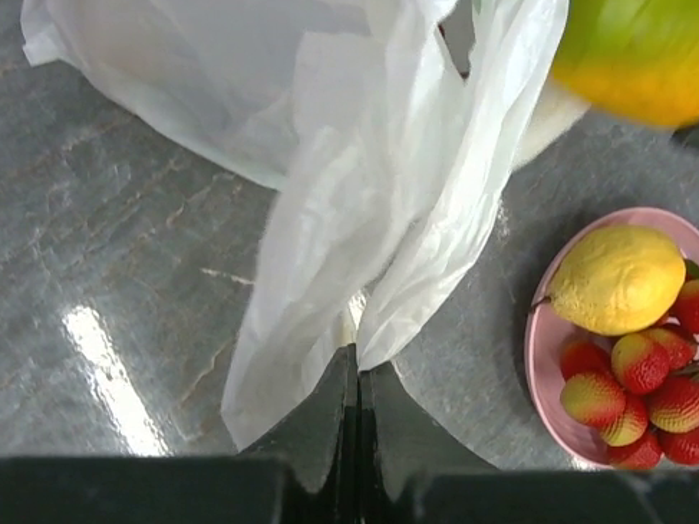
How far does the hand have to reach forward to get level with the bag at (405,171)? 0.020 metres.
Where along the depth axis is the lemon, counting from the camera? 0.352 metres.
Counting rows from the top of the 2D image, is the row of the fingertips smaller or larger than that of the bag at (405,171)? Larger.
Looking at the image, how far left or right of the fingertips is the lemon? Right 0.158 metres.
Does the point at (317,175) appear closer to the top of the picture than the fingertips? Yes.
